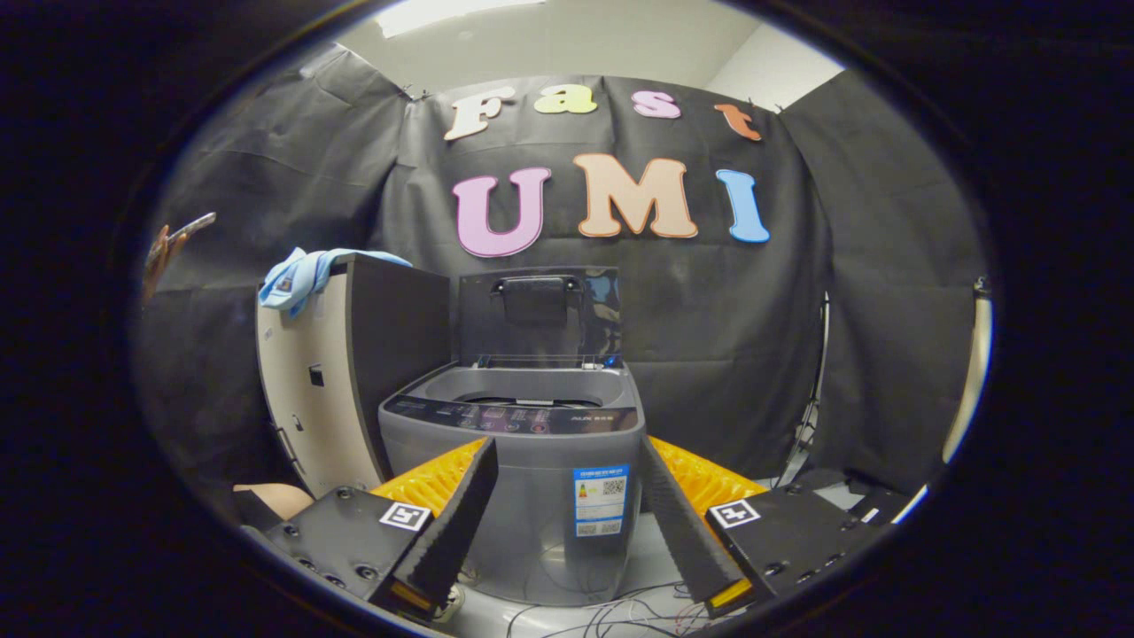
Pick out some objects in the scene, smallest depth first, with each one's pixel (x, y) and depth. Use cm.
1. gray washing machine: [539, 369], 51.6 cm
2. beige letter M: [660, 188], 67.9 cm
3. blue letter I: [747, 227], 70.0 cm
4. purple letter U: [475, 235], 73.9 cm

